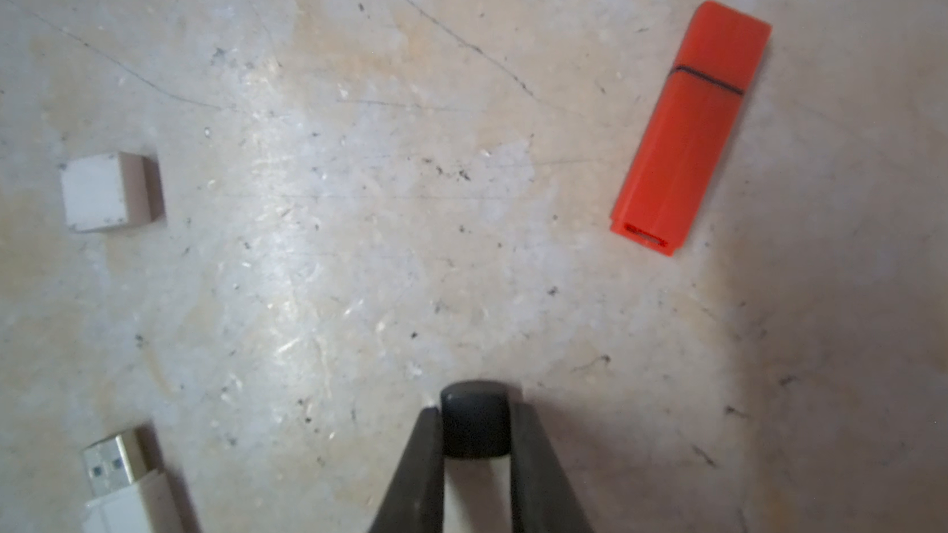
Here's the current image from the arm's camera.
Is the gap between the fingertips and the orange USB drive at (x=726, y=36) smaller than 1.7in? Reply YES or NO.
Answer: NO
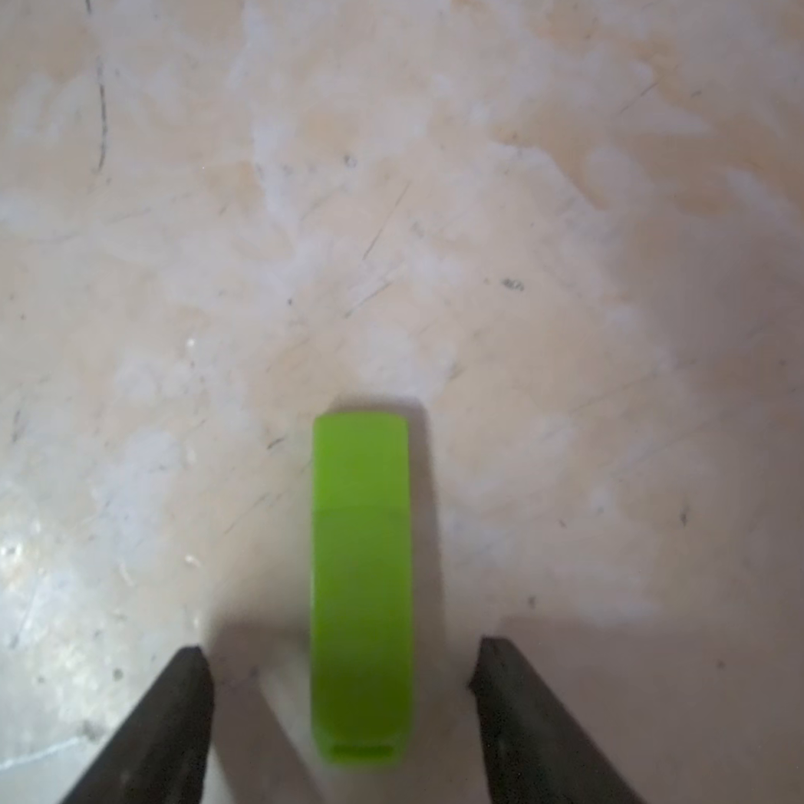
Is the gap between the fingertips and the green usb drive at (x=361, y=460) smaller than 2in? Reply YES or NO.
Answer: YES
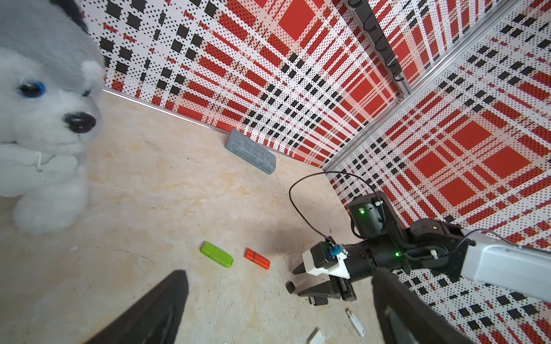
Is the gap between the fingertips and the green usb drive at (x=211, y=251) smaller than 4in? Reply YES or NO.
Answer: NO
